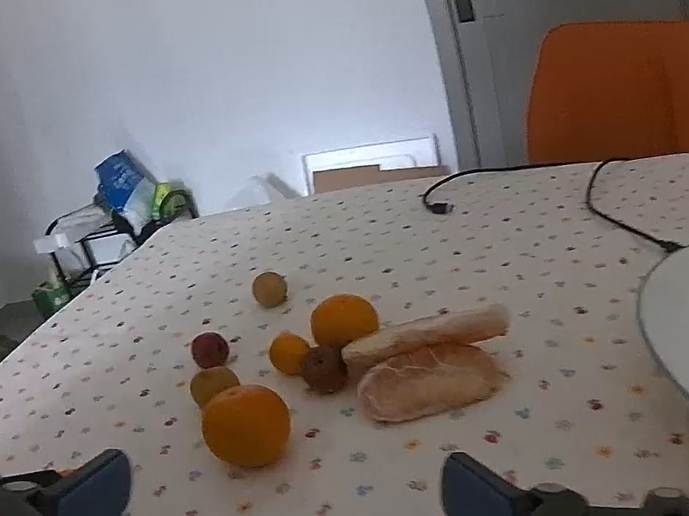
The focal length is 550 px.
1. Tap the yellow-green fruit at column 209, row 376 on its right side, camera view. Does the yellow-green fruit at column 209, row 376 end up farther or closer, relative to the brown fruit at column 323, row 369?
farther
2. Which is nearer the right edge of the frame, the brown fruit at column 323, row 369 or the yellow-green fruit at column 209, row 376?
the brown fruit
